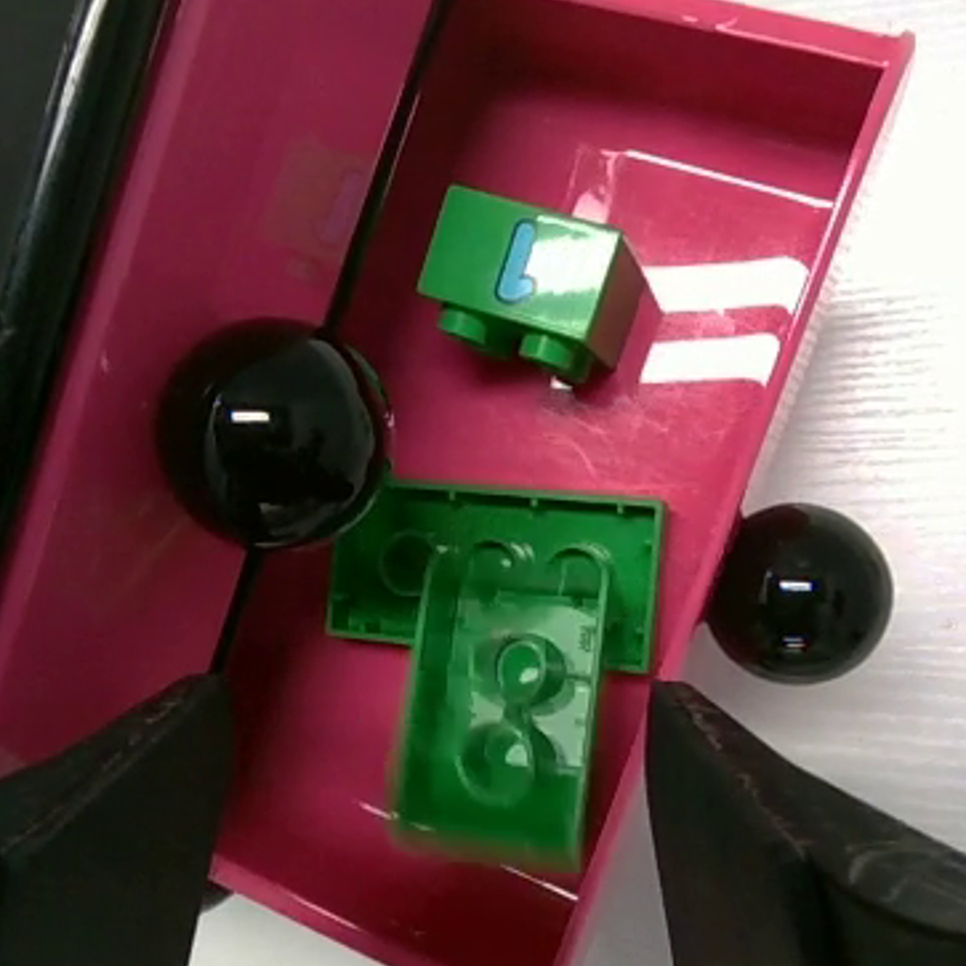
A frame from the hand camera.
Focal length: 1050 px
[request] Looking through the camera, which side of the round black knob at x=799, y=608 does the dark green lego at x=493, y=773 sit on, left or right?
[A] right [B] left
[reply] B
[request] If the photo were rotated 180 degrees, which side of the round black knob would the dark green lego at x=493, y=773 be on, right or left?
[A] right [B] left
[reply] A
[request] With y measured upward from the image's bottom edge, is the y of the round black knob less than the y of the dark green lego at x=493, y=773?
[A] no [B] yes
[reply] A
